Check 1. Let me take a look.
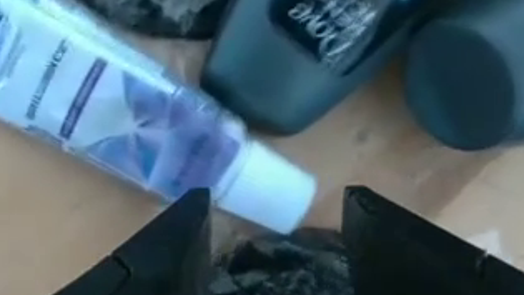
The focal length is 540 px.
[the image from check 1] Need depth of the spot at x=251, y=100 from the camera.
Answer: The spot at x=251, y=100 sits about 4.9 inches away.
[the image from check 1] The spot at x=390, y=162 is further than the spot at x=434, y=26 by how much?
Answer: Around 1.2 inches, I think.
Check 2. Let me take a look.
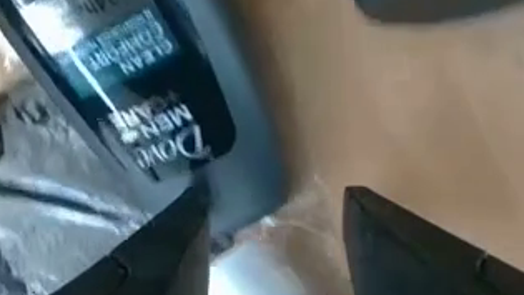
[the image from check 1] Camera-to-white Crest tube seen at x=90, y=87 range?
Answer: Looks like 4.5 inches.
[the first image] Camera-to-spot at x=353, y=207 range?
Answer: Its depth is about 4.0 inches.
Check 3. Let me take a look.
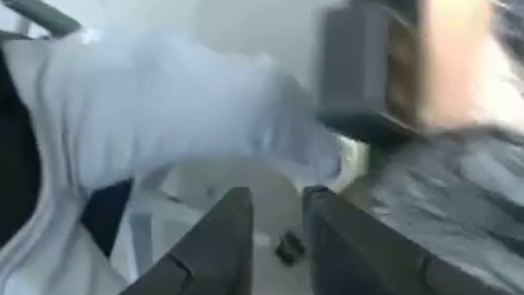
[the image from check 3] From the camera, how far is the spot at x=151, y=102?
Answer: Somewhere near 23.1 inches.
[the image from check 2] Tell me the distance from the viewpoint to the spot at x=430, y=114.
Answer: 3.8 inches.
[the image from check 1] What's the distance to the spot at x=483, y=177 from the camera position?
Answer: Looks like 6.3 inches.
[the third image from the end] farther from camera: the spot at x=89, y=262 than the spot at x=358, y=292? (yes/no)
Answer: yes
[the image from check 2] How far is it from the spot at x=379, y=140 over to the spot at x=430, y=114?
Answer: approx 0.4 inches
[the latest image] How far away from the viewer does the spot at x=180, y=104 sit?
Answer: Somewhere near 23.2 inches.
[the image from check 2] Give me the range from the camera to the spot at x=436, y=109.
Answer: It's roughly 3.7 inches from the lens.
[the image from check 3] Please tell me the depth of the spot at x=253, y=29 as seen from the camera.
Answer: Approximately 43.8 inches.
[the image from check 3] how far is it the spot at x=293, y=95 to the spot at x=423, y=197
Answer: Somewhere around 16.0 inches.
